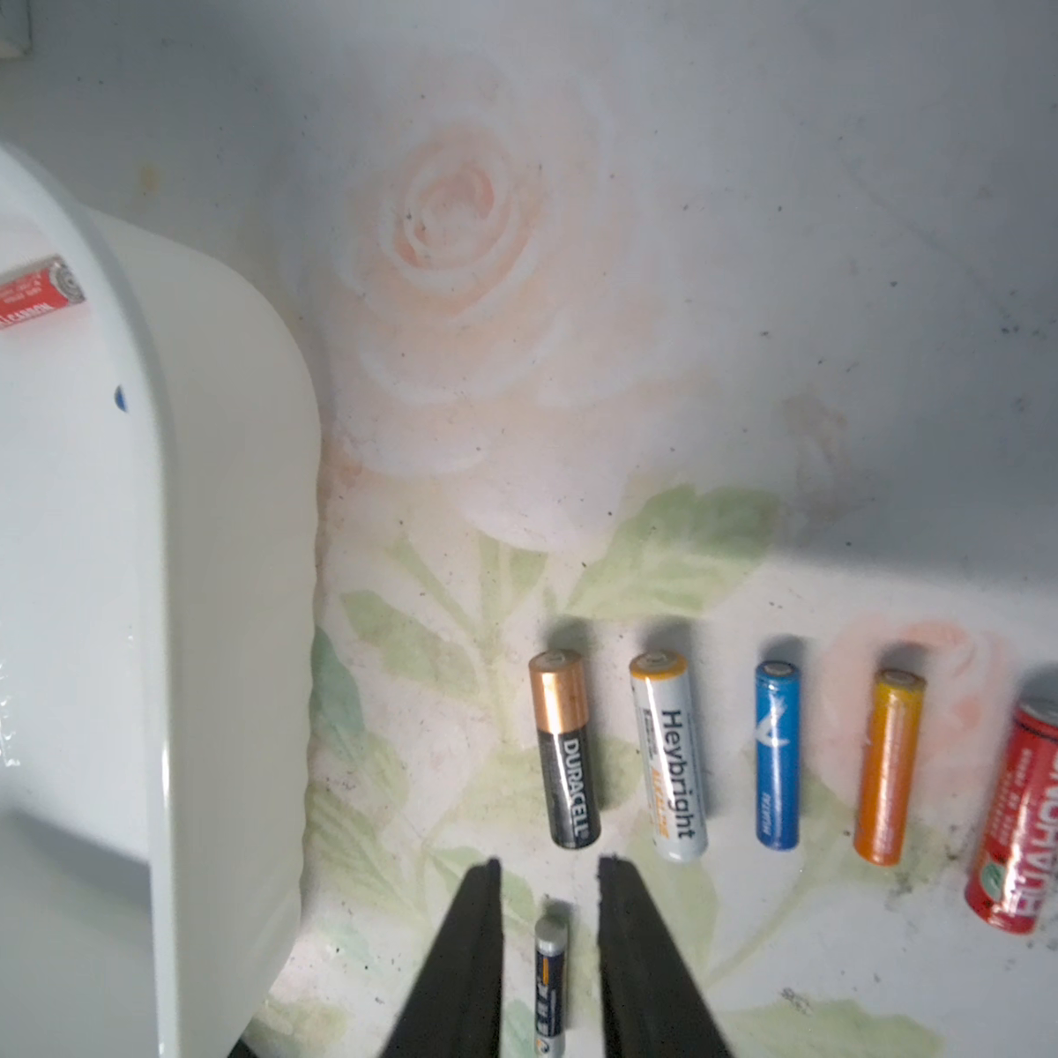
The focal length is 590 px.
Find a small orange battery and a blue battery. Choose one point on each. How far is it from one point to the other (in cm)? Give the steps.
Small orange battery: pixel (900, 689), depth: about 13.1 cm
Blue battery: pixel (777, 677), depth: about 13.8 cm
Difference across the image: about 2.4 cm
Depth difference = 13.8 - 13.1 = 0.7 cm
Total distance = sqrt(difference across the image^2 + depth difference^2) = sqrt(2.4^2 + 0.7^2) = 2.5 cm
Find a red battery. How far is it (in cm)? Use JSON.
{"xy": [1047, 755], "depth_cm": 12.4}
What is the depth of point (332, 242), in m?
0.151
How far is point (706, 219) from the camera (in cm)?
12.9
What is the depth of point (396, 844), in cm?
18.9
